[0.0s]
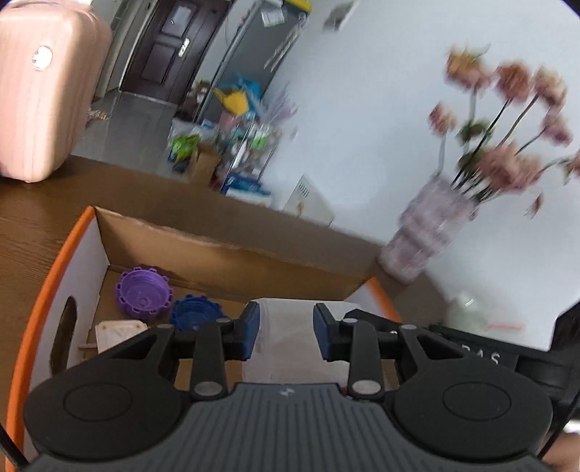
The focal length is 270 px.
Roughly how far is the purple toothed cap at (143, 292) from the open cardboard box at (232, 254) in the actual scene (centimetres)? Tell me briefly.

approx 9.3cm

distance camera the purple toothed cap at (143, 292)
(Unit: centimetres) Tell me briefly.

21.5cm from the camera.

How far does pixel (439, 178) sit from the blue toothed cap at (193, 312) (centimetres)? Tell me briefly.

About 52.1cm apart.

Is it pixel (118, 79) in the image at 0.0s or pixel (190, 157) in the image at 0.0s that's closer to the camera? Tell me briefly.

It's pixel (190, 157) in the image at 0.0s.

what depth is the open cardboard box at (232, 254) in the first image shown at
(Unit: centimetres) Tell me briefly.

Approximately 26.1cm.

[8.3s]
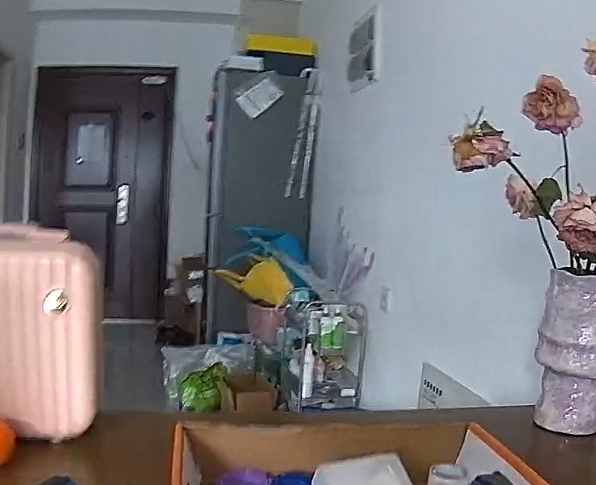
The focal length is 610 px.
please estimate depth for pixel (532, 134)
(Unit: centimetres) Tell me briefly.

Its depth is about 135.3cm.

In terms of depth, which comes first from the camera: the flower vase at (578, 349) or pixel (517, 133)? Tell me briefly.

The closer one is the flower vase at (578, 349).

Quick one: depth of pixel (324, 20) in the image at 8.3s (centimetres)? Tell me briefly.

334.5cm, roughly.

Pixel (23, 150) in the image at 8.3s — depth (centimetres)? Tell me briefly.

It's 452.4cm away.

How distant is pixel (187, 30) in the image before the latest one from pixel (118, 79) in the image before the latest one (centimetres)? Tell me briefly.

About 132.3cm, straight-line.

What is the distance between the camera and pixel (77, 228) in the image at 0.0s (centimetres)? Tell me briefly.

Its depth is about 16.4cm.

